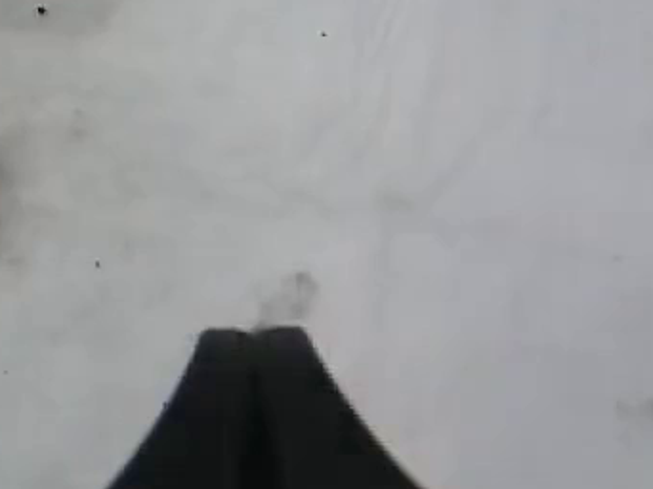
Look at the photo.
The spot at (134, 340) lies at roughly 23.9 centimeters from the camera.
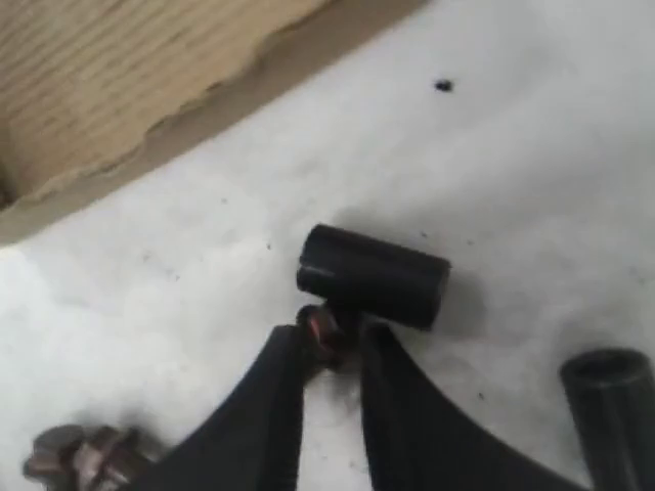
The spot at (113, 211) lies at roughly 15.4 centimeters from the camera.
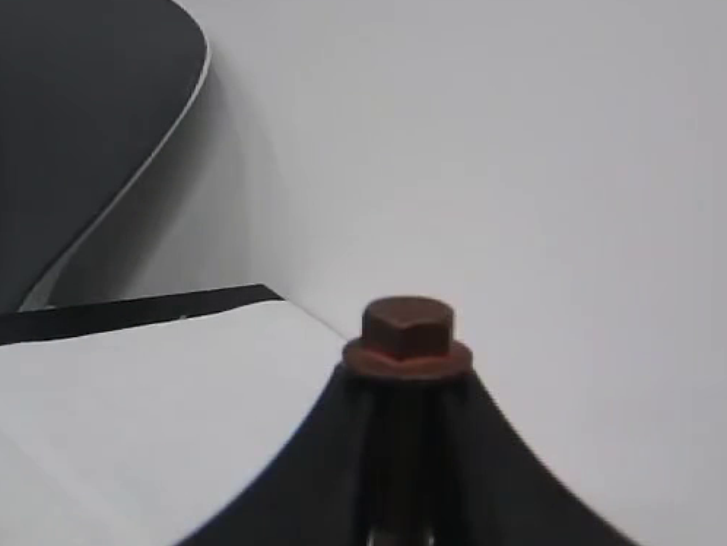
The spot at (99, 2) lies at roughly 87.7 centimeters from the camera.
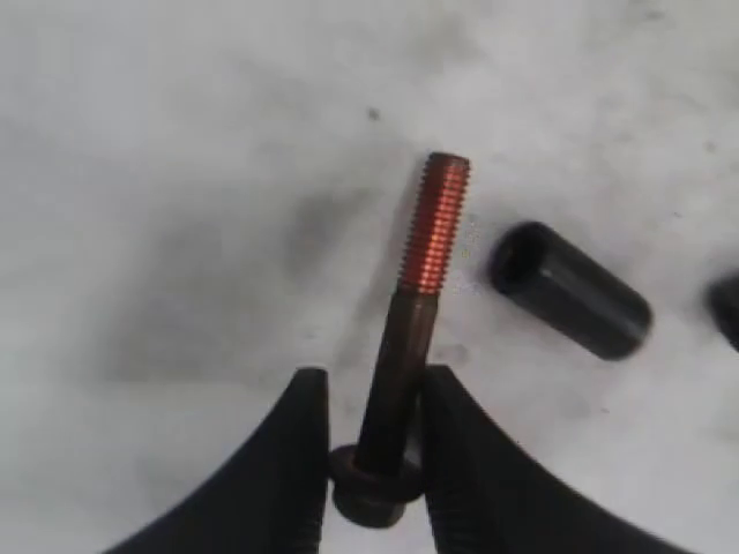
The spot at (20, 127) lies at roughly 10.7 centimeters from the camera.
